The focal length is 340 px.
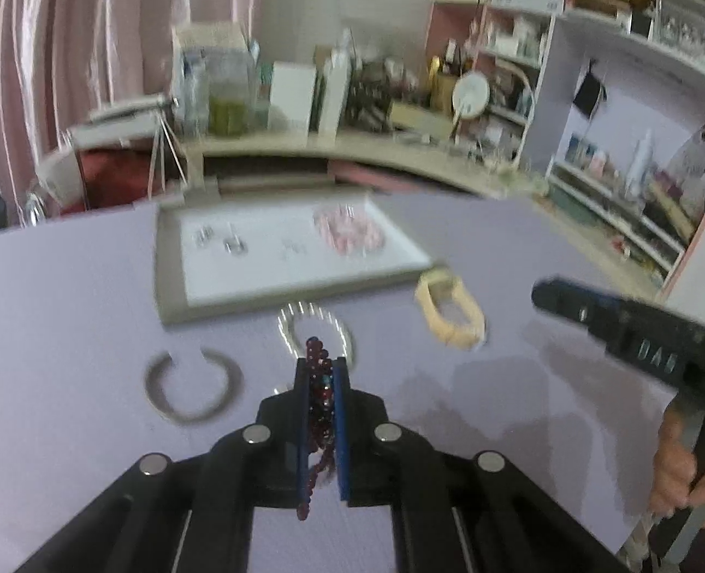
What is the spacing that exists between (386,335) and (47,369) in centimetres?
30.6

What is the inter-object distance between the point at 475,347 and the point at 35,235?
570 millimetres

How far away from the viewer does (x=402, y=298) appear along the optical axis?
1.132ft

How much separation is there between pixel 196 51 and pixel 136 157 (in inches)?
12.44

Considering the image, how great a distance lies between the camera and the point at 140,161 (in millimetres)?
676

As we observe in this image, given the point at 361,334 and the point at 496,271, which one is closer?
the point at 361,334

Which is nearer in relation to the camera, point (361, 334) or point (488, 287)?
point (361, 334)

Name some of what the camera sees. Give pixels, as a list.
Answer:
- dark red bead string (320, 395)

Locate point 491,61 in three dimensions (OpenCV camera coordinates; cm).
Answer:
(51.2, -78.5, 91.5)

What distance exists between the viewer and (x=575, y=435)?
0.241m

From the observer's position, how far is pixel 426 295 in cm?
31.8

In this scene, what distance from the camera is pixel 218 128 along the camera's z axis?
679 millimetres

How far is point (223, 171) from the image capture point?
0.733m

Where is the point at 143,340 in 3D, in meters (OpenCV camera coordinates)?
(-0.174, 0.045, 0.239)

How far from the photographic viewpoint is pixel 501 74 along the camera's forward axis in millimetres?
933

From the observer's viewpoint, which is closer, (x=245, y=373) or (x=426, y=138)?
(x=245, y=373)

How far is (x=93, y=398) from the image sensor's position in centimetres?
18.5

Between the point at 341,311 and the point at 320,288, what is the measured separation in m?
0.030
